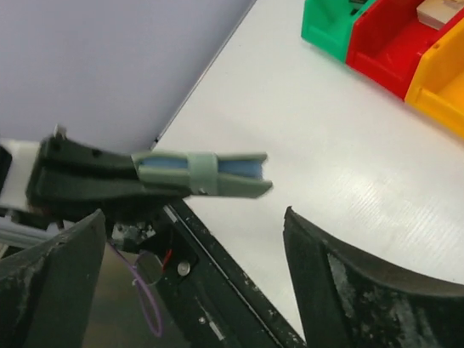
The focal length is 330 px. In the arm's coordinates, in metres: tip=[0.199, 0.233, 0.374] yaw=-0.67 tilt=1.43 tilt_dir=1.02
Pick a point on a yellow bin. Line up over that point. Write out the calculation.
Yellow bin: at (444, 85)
Spot straight below the gripper: (390, 308)
Gap right in the picture ~ 0.139 m
Gap up in the picture ~ 0.259 m
Picture right, in the arm's axes = (cos(yaw), sin(yaw)) = (cos(-0.67), sin(-0.67)) = (0.784, -0.621)
Picture up, in the arm's axes = (-sin(yaw), cos(yaw)) = (0.621, 0.784)
Move = gap right * picture right + gap up * picture up = 0.139 * (0.784, -0.621) + 0.259 * (0.621, 0.784) = (0.270, 0.117) m
Goal = tip + move = (0.199, 0.233) + (0.270, 0.117) = (0.469, 0.350) m
Length of the move = sqrt(0.270**2 + 0.117**2) = 0.294 m
Lined up already (within 0.02 m)? 0.294 >= 0.02, so no
